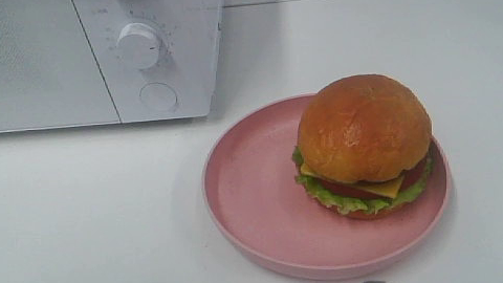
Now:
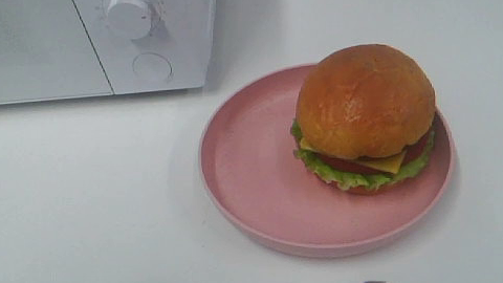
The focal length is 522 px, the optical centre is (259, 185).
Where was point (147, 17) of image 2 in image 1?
[155, 48]
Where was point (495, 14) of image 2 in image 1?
[489, 49]
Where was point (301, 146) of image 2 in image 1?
[301, 171]
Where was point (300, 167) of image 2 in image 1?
[301, 192]
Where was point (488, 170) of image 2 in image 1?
[485, 196]
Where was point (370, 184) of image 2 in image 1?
[369, 209]
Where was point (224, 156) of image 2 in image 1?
[227, 181]
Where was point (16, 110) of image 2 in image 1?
[25, 137]
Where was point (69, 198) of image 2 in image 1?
[75, 221]
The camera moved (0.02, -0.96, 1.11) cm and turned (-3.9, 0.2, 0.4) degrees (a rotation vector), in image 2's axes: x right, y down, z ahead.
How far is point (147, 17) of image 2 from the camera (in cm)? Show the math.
In image 1: (155, 48)
Lens distortion: small
With the camera's turn undone = (155, 48) rotated by (3.9, -0.2, -0.4) degrees = (150, 10)
Parallax in y = 10 - 17 = -7 px, too small to triangulate
Estimated depth: about 43.3 cm
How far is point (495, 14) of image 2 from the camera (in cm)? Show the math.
In image 1: (489, 49)
Lens distortion: small
With the camera's turn undone = (489, 49) rotated by (3.9, -0.2, -0.4) degrees = (490, 9)
Parallax in x = 490 - 495 = -5 px, too small to triangulate
Estimated depth: about 56.6 cm
